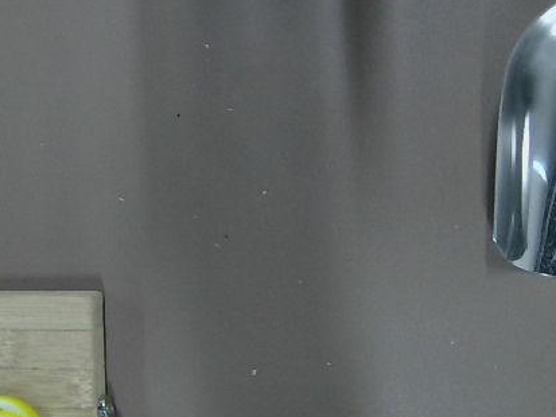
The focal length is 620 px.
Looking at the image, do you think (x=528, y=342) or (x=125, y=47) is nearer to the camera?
(x=528, y=342)

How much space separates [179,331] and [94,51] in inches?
6.86

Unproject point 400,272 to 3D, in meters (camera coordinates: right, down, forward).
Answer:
(0.069, 0.036, 0.349)

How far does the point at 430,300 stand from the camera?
1.138ft

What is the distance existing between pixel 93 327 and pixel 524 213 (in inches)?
9.65

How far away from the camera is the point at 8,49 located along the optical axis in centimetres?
38.1

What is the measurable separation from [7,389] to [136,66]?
202mm

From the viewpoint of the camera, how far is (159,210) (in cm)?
36.9

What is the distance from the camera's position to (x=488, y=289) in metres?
0.342

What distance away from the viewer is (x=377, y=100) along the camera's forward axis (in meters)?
0.349

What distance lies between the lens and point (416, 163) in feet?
1.138

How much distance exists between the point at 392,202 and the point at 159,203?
136 mm

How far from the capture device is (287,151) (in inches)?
14.06

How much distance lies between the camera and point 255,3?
1.177 ft

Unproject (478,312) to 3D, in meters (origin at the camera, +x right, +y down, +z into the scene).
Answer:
(0.111, 0.058, 0.343)

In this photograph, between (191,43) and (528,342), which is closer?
(528,342)

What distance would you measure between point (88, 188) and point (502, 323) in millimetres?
251

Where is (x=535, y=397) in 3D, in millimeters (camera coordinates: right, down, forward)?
(141, 103, 339)

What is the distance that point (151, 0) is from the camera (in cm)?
36.8

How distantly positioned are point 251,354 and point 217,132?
130 millimetres
